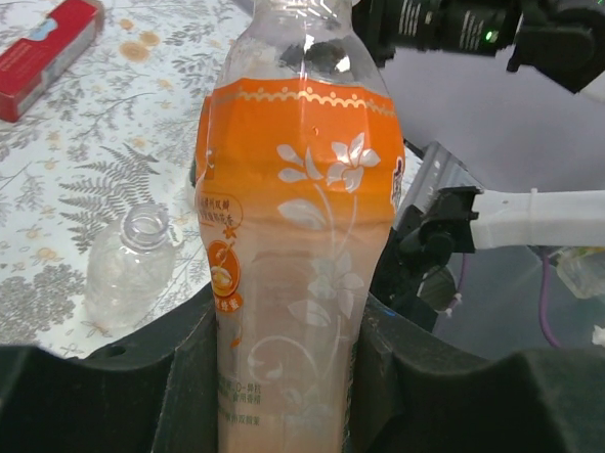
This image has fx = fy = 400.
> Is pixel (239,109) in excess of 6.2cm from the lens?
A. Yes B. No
A
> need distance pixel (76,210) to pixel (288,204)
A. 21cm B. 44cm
B
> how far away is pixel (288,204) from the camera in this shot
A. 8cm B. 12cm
A
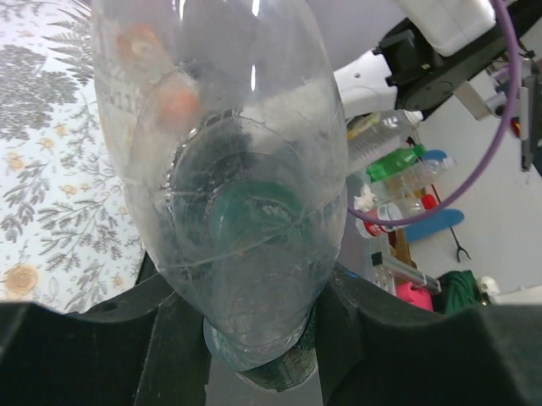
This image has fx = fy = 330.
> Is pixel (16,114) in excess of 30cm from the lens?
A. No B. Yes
B
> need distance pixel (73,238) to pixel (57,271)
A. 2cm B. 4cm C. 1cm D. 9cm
B
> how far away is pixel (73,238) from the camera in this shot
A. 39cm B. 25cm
A
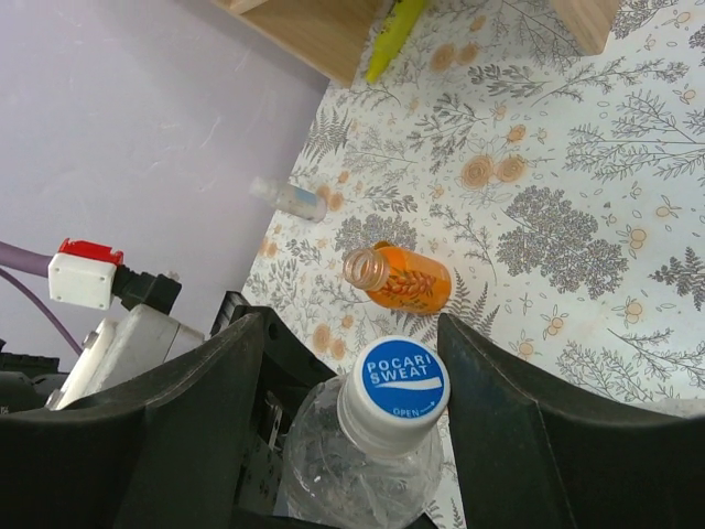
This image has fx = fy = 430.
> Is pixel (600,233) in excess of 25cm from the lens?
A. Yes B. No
A
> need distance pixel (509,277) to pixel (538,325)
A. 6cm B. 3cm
A
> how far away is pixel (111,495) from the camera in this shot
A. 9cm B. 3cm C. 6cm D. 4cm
C
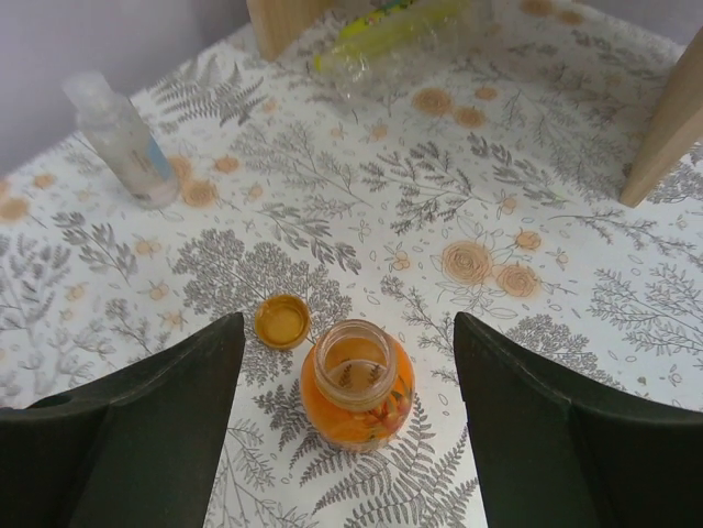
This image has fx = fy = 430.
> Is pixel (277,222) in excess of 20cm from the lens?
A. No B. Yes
B
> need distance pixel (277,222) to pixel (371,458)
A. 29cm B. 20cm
B
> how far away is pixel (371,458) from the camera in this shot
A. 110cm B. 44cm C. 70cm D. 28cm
D
